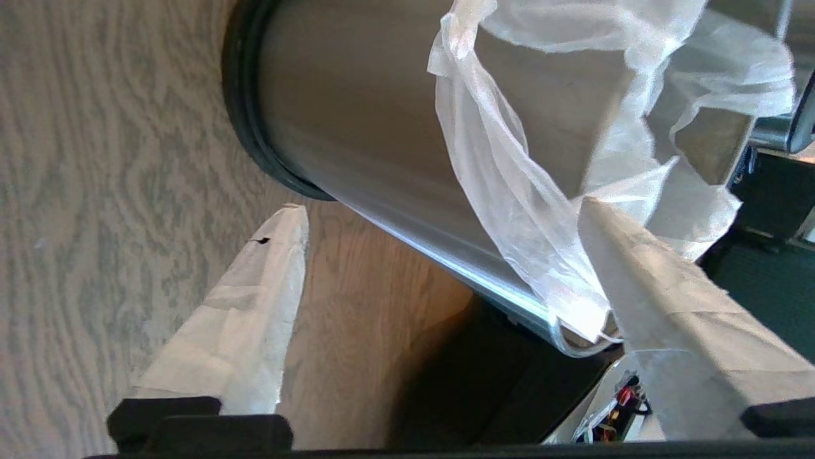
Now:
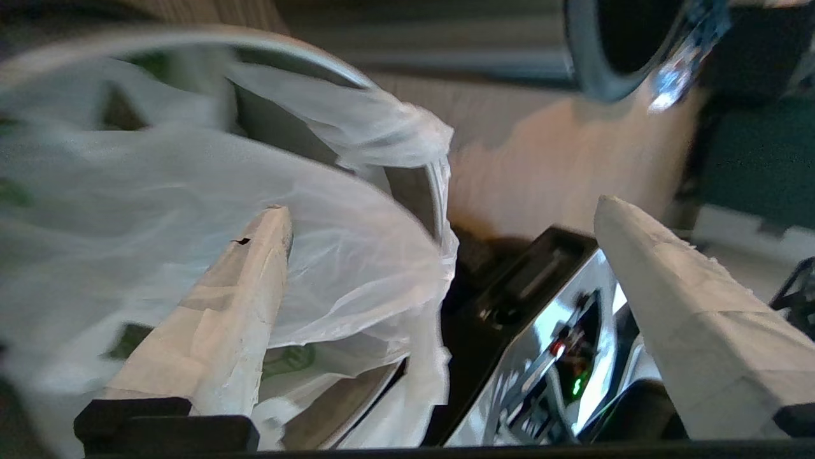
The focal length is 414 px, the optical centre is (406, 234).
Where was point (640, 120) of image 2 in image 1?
hidden
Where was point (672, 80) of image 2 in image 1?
hidden
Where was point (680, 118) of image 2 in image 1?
hidden
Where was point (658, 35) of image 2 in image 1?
out of view
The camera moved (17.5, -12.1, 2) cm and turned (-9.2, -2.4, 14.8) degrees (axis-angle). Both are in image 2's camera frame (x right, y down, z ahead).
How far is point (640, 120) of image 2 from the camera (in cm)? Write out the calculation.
Match in image 1: hidden, so can't triangulate
Depth by eye ≈ 125.4 cm
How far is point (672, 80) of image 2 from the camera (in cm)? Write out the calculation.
Match in image 1: hidden, so can't triangulate
Depth by eye ≈ 127.6 cm
